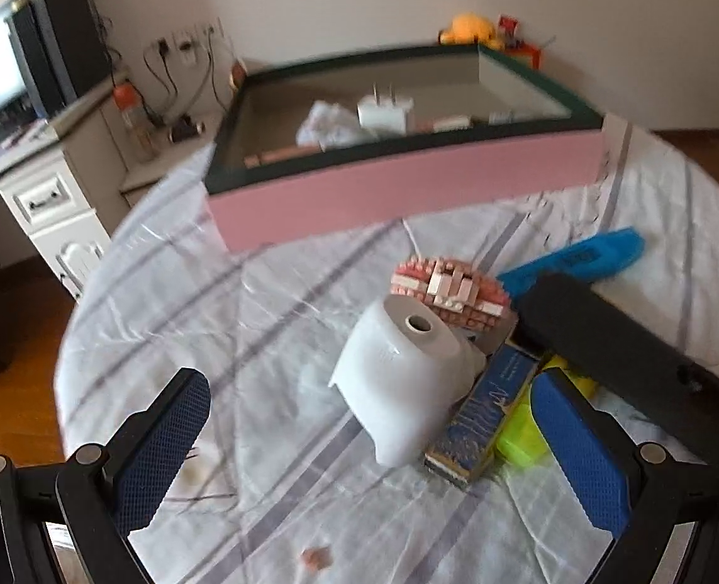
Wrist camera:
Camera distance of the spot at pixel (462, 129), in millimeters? Approximately 214 mm.
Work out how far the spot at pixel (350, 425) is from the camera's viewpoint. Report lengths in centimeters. Approximately 16.0 cm.
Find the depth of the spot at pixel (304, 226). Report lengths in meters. Approximately 0.245 m.
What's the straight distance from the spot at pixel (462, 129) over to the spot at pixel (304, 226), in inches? Approximately 4.6 in.
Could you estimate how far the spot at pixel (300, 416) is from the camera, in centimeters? Approximately 16.5 cm.
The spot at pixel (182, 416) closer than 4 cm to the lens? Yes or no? No.
